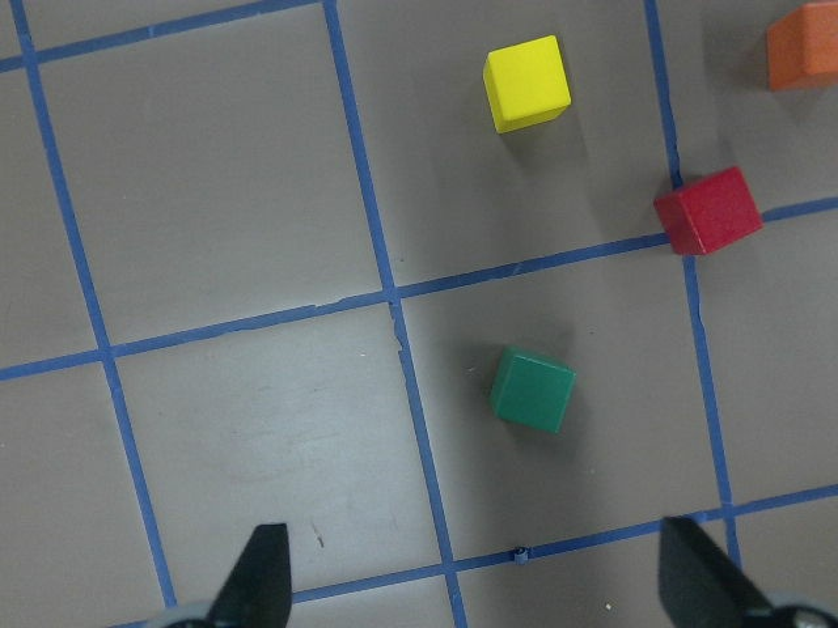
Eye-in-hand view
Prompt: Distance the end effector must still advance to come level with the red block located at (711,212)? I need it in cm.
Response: 29.1

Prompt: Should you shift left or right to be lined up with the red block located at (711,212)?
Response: right

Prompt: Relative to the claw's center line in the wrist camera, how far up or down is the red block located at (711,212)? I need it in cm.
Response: up 10.3

